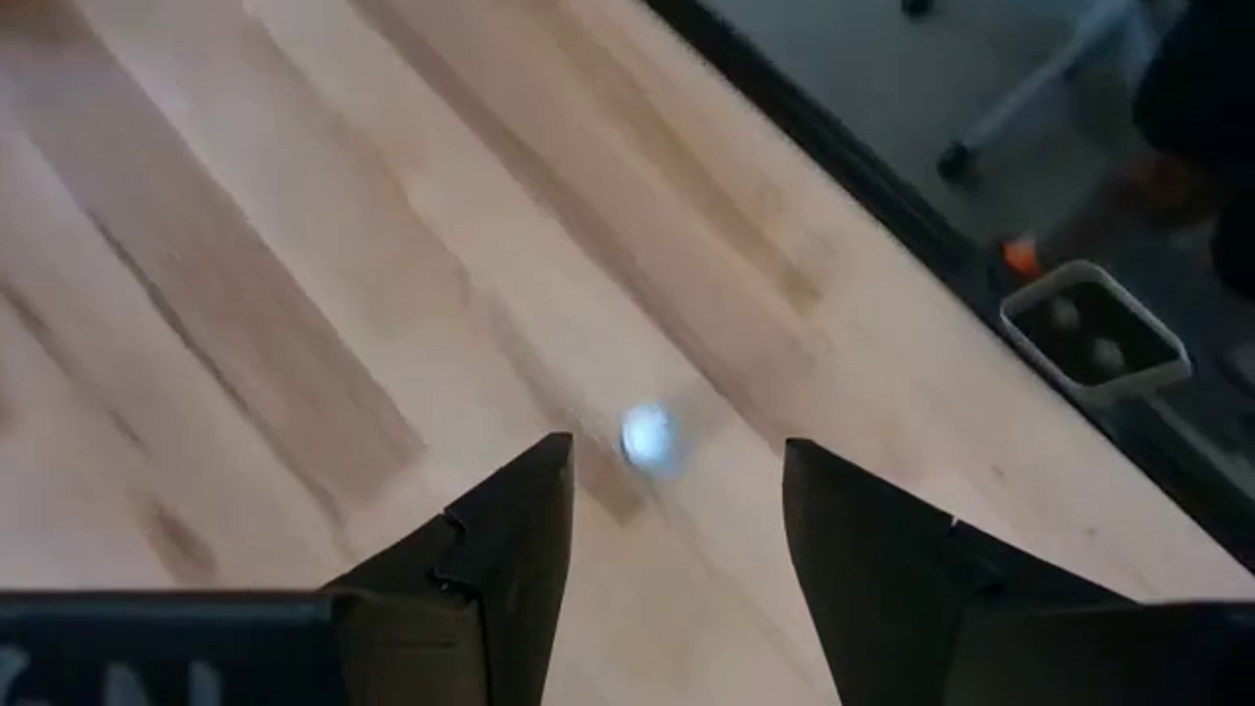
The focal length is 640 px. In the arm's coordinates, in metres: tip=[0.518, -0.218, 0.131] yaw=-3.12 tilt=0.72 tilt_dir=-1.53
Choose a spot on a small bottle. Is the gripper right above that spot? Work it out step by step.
Small bottle: at (646, 436)
Going straight down, the gripper lands at: (669, 534)
Gap right in the picture ≈ -0.008 m
Gap up in the picture ≈ 0.023 m
Picture right, in the arm's axes = (cos(yaw), sin(yaw)) = (cos(-3.12), sin(-3.12)) = (-1.000, -0.022)
Picture up, in the arm's axes = (-sin(yaw), cos(yaw)) = (0.022, -1.000)
Move = gap right × picture right + gap up × picture up = -0.008 × (-1.000, -0.022) + 0.023 × (0.022, -1.000) = (0.009, -0.023) m
New position = tip + move = (0.518, -0.218) + (0.009, -0.023) = (0.527, -0.241) m
Distance to move = √(0.009² + (-0.023)²) = 0.025 m
Lined up (within 0.02 m)? 0.025 ≥ 0.02, so no
